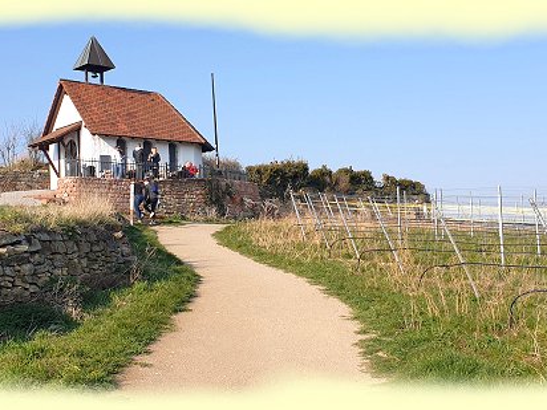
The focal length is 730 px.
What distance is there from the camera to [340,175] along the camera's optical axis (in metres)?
47.0

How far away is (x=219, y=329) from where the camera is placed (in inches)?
422

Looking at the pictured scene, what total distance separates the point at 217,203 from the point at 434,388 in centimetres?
2786

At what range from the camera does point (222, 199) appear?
1374 inches

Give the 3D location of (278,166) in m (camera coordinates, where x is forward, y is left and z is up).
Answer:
(44.28, -0.28, 2.32)

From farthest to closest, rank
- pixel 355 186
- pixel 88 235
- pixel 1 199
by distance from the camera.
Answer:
pixel 355 186 > pixel 1 199 > pixel 88 235

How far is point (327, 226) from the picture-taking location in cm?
2215

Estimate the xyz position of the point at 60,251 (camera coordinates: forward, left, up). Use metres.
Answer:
(12.63, 3.66, -0.80)

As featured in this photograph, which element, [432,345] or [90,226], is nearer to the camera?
[432,345]

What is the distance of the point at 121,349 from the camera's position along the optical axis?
30.2 ft

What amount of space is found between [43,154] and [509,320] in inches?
1467

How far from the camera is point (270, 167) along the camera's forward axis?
44065 millimetres

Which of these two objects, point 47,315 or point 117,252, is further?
point 117,252

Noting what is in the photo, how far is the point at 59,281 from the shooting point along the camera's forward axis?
12101 mm

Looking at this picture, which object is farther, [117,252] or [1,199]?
[1,199]

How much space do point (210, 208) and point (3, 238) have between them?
22485 millimetres

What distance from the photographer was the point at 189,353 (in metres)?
9.22

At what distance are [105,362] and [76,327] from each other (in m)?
2.39

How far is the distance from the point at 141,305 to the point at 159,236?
37.1 ft

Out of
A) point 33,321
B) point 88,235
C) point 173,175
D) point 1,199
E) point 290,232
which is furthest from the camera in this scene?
point 173,175

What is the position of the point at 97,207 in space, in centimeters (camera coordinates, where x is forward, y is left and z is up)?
(1613, 386, -6)

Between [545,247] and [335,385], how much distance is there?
46.2ft

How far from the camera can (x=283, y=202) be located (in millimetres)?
39591
